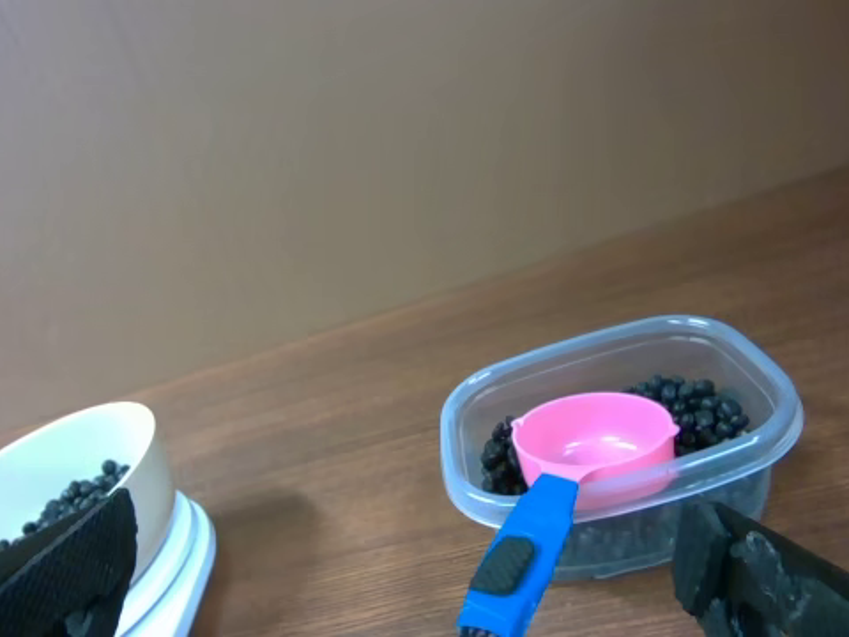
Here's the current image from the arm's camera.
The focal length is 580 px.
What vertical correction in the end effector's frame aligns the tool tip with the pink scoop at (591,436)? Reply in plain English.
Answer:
In the end effector's frame, the vertical correction needed to align with the pink scoop at (591,436) is 109 millimetres down.
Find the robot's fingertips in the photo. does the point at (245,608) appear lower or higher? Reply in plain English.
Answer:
The point at (245,608) is lower in the photo.
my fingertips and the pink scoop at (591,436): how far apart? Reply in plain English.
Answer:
The gap from the gripper tips to the pink scoop at (591,436) is around 224 millimetres.
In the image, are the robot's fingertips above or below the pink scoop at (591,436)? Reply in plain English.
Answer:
In the image, the robot's fingertips are below the pink scoop at (591,436).
